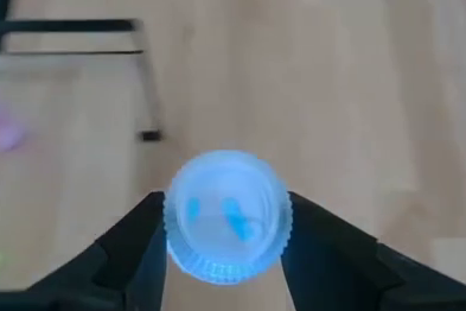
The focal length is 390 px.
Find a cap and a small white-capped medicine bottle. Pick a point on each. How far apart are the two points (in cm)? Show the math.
Cap: at (225, 188), depth ~ 9.1 cm
Small white-capped medicine bottle: at (225, 217), depth ~ 8.9 cm
Gap in the image plane ~ 0.7 cm
Depth gap = 9.1 - 8.9 = 0.2 cm
Distance = sqrt(gap in the image plane**2 + depth gap**2) = sqrt(0.7**2 + 0.2**2) = 0.7 cm
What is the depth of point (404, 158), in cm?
40.4
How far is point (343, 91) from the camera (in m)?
0.43
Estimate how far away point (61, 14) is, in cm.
49.2
